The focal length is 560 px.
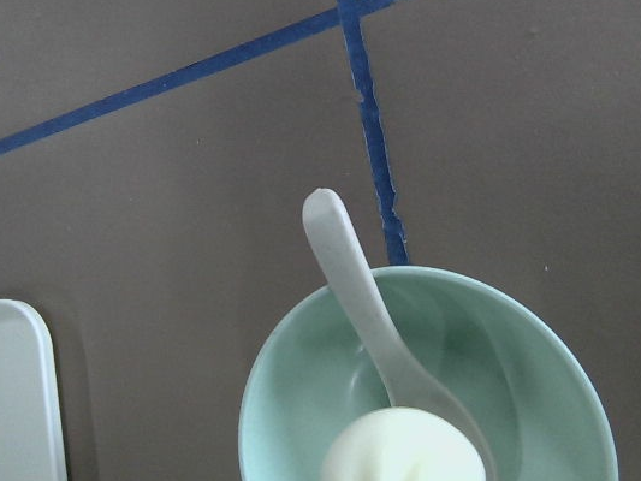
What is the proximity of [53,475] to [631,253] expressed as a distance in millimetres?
329

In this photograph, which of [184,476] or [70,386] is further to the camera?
[70,386]

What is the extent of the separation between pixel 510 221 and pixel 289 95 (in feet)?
0.423

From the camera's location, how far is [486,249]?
24.8cm

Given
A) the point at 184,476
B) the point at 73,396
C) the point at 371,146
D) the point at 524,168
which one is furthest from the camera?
the point at 73,396

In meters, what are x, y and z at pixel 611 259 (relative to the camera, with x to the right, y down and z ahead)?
(0.121, 0.008, 0.229)

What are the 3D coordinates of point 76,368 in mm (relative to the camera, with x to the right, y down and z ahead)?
(-145, 76, 336)

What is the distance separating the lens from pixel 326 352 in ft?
0.807

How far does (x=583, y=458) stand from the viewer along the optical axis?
196mm

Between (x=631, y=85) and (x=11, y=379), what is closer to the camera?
(x=631, y=85)

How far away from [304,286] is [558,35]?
16.5 centimetres

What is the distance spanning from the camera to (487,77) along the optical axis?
0.824 feet

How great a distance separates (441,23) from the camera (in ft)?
0.854

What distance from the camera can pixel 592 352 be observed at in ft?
0.756

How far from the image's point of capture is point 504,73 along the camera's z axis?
248 millimetres

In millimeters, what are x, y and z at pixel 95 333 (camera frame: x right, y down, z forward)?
(-132, 55, 331)

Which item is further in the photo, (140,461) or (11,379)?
(11,379)

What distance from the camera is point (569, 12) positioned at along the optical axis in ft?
0.784

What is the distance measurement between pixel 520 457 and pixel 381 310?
8.7cm

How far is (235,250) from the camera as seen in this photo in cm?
29.8

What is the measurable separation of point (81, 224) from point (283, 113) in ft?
0.479

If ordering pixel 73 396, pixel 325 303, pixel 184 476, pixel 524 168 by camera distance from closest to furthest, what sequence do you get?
pixel 325 303
pixel 524 168
pixel 184 476
pixel 73 396

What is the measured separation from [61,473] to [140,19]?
27.0cm
